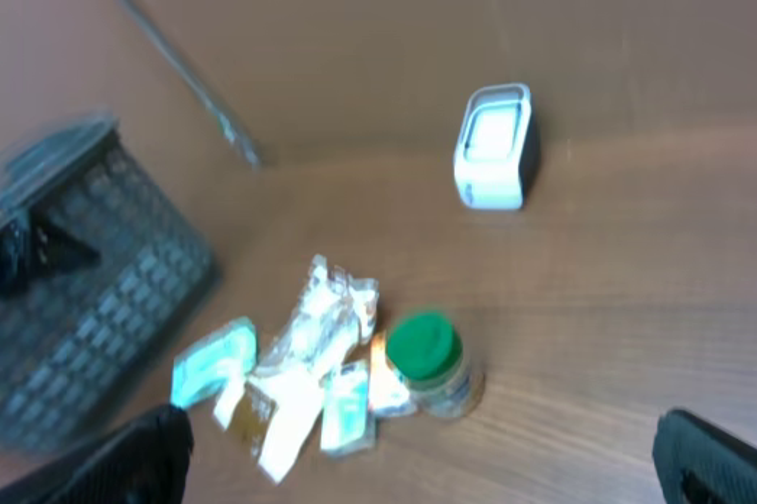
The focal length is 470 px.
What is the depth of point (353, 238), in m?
0.700
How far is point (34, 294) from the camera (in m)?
0.551
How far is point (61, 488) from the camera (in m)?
0.063
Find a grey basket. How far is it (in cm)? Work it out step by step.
Location: (68, 338)
Edge pixels: (94, 115), (94, 427)
Size in the image = 427 − 115 = 312 px
Real size ≈ 42.1 cm
Depth = focal length × real size / size in the image = 470 × 42.1 / 312 = 63.4 cm
